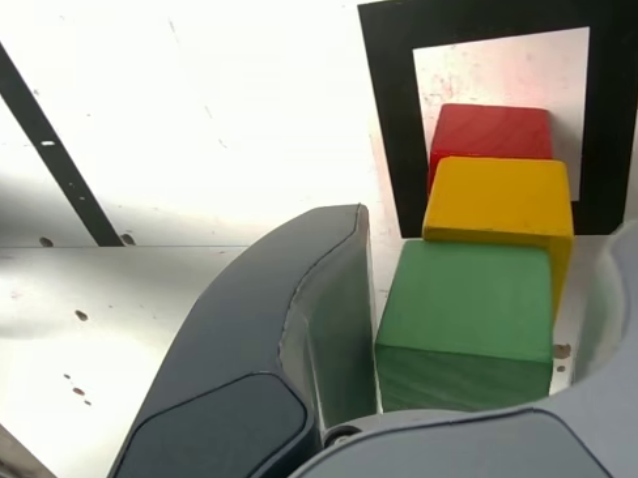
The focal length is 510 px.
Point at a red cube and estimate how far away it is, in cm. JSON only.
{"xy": [490, 131], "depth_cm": 18.2}
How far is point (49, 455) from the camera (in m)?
0.558
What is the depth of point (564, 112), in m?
0.193
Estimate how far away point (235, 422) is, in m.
0.069
